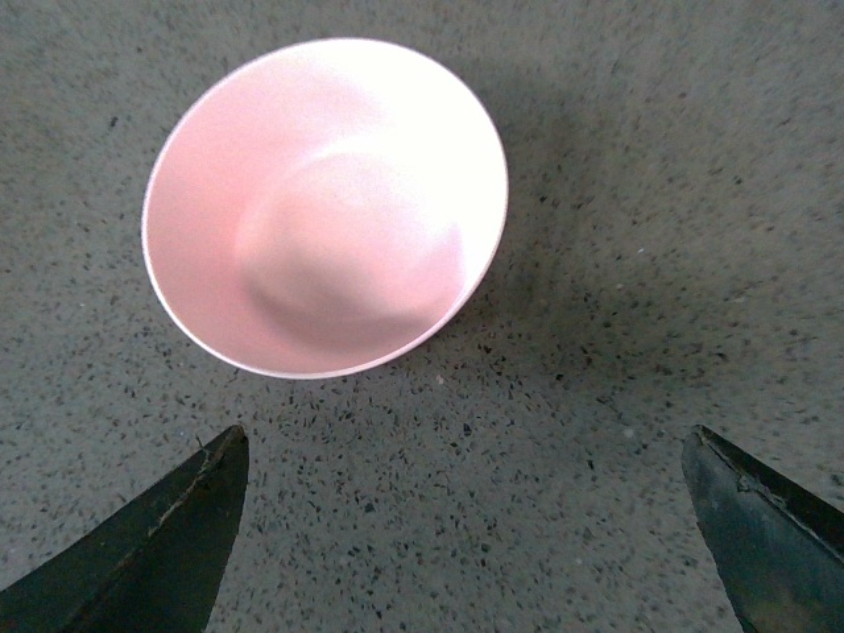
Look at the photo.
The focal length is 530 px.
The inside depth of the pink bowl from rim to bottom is 4.2 cm.
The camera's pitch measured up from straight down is 18 deg.
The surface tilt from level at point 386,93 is 77 deg.
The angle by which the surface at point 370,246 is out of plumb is 85 deg.
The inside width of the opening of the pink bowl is 11.4 cm.
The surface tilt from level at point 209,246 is 67 deg.
